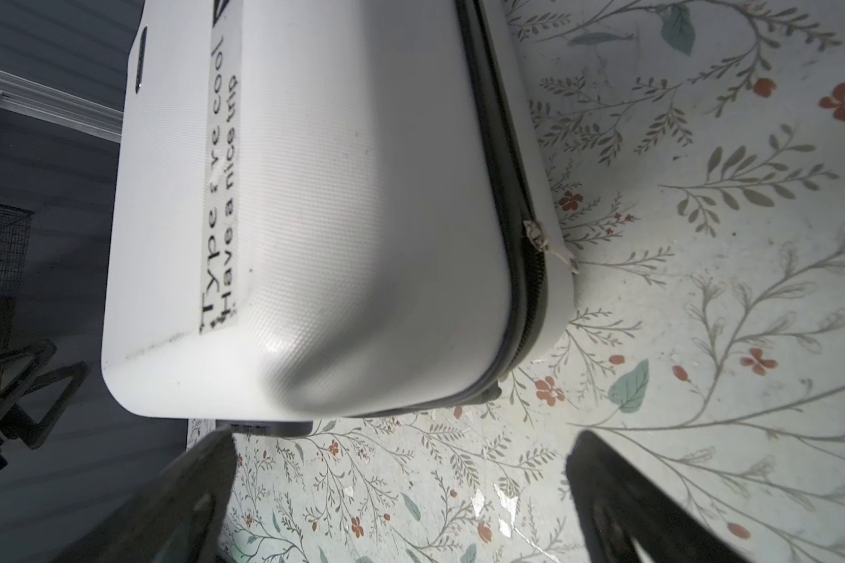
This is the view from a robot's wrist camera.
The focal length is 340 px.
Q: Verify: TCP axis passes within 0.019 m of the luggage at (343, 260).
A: No
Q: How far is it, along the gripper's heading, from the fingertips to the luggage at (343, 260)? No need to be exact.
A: 2 cm
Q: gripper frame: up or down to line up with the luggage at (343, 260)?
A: Up
